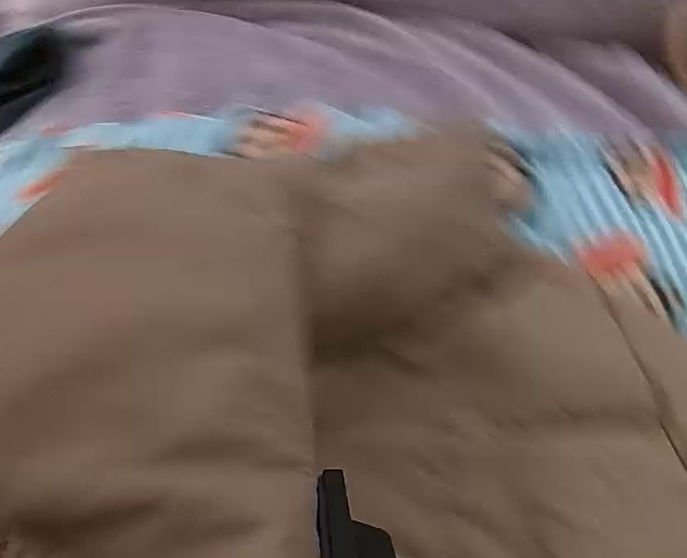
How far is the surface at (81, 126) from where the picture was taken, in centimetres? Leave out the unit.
37.1

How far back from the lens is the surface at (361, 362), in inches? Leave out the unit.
8.2

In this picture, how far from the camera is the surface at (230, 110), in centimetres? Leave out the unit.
36.7

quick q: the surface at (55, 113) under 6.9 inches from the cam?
nope

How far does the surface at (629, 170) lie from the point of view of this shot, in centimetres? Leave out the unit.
34.3

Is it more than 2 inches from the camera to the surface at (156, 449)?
yep

